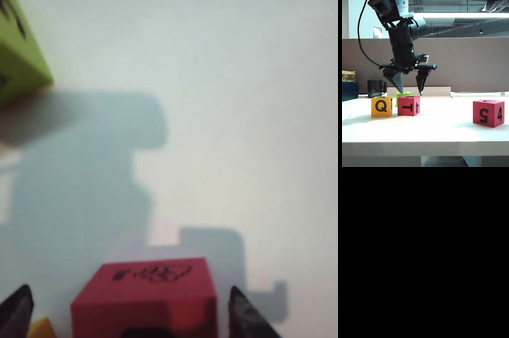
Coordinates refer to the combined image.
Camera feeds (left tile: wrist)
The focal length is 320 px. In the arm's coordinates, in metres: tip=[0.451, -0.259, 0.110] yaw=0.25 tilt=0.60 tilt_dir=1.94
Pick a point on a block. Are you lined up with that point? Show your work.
Block: pixel (146, 298)
Spot straight below the gripper: (142, 272)
Gap right in the image ≈ 0.003 m
Gap up in the image ≈ -0.005 m
Image right, in the arm's axes = (cos(yaw), sin(yaw)) = (cos(0.25), sin(0.25)) = (0.969, 0.247)
Image up, in the arm's axes = (-sin(yaw), cos(yaw)) = (-0.247, 0.969)
Move = gap right * image right + gap up * image up = 0.003 * (0.969, 0.247) + (-0.005) * (-0.247, 0.969) = (0.004, -0.004) m
New position = tip + move = (0.451, -0.259) + (0.004, -0.004) = (0.455, -0.263) m
Distance to move = sqrt(0.004^2 + (-0.004)^2) = 0.006 m
Lined up (within 0.02 m)? 0.006 < 0.02, so yes
